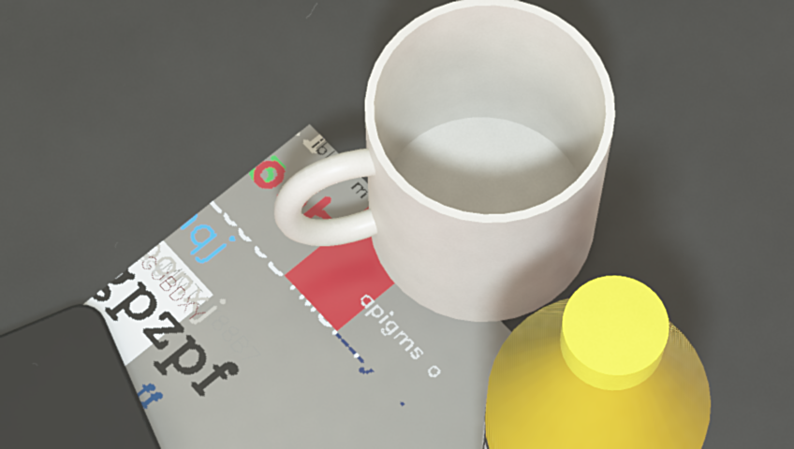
So how far away from us is the bottle at pixel (597, 376) in this picture?
Close to 26 inches.

What is the true 3D distance from the mug at pixel (474, 148) to the bottle at pixel (597, 376)?
Estimated: 11 inches.

What's the camera's distance to the mug at pixel (474, 148)?
About 37 inches.

Depth estimate for the surface at (585, 358), please.
The surface at (585, 358) sits about 26 inches away.

What's the camera's distance to the surface at (592, 293)?
Maybe 27 inches.

Checking: how far is the surface at (438, 144) from my camera right now?
I'd say 37 inches.

